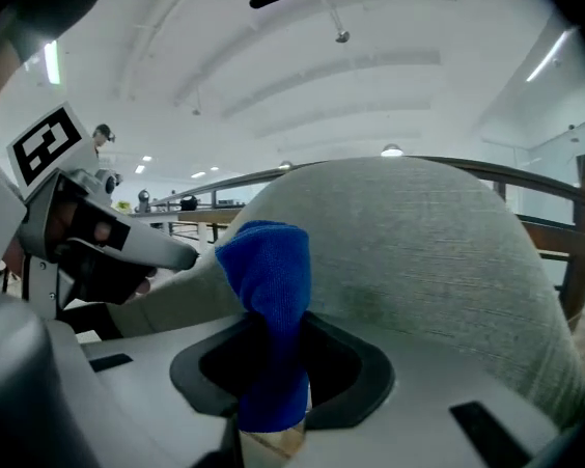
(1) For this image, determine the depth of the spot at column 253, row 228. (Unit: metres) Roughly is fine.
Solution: It's 0.10m away.
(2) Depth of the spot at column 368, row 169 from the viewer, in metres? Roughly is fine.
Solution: It's 0.14m away.
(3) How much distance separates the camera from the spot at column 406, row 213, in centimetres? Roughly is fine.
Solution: The spot at column 406, row 213 sits about 12cm away.
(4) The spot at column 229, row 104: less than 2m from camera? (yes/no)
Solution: No.
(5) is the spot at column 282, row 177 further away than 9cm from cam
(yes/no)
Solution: Yes.
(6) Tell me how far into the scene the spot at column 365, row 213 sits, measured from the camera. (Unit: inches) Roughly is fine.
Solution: Approximately 5in.
